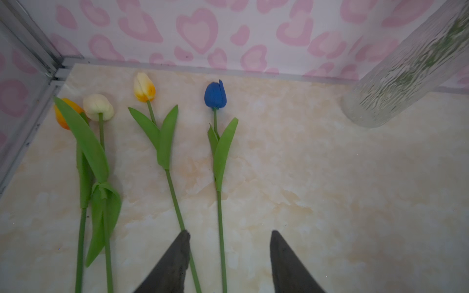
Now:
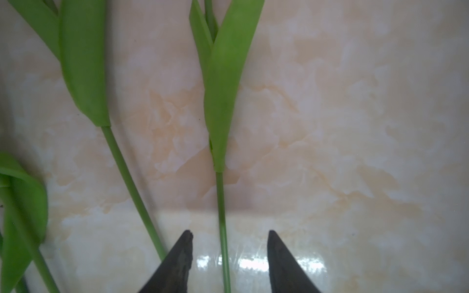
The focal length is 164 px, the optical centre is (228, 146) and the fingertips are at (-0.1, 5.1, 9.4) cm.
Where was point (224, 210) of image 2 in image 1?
[221, 214]
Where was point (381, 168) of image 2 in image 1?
[291, 191]
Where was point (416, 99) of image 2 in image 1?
[296, 163]
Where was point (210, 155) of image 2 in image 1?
[214, 185]
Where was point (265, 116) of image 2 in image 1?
[238, 168]
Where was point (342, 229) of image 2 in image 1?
[280, 222]
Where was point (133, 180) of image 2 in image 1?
[176, 198]
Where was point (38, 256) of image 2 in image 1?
[108, 246]
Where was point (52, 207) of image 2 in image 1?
[121, 216]
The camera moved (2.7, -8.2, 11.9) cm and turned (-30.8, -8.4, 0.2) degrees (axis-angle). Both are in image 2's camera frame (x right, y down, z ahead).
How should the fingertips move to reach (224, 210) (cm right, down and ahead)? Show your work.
Same point in image 1: (221, 214)
Lens distortion: small
With the camera's turn undone = (221, 214) rotated by (30.8, 8.4, -0.2) degrees = (245, 122)
Shift in y = 122 - 210 = -88 px
Pixels from centre = 122 - 146 = -24 px
Depth = (focal length · move down - pixels from centre · move ahead) / shift = (164 · (-8.2) - (-24) · 11.9) / (-88) = (-1344.8 - (-285.6)) / (-88) = -1059.2 / (-88) = 12.0 cm
Right of the camera ≈ -0.3 cm
Down from the camera ≈ 4.4 cm
Offset = (right, down, depth) - fingertips = (-0.3, 4.4, 12.0) - (-0.1, 5.1, 9.4) = (-0.2, -0.7, 2.6) cm
Between the fingers? no
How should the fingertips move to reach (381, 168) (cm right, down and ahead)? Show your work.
Same point in image 1: (291, 191)
Lens distortion: small
With the camera's turn undone = (291, 191) rotated by (30.8, 8.4, -0.2) degrees = (321, 100)
Shift in y = 100 - 168 = -68 px
Pixels from centre = 100 - 146 = -46 px
Depth = (focal length · move down - pixels from centre · move ahead) / shift = (164 · (-8.2) - (-46) · 11.9) / (-68) = (-1344.8 - (-547.4)) / (-68) = -797.4 / (-68) = 11.7 cm
Right of the camera = (x - centre x) · depth / focal length = (381 - 228) · 11.7 / 164 = 10.9 cm
Down from the camera = (y - centre y) · depth / focal length = (168 - 146) · 11.7 / 164 = 1.6 cm
Offset = (right, down, depth) - fingertips = (10.9, 1.6, 11.7) - (-0.1, 5.1, 9.4) = (11.0, -3.5, 2.3) cm
Between the fingers? no
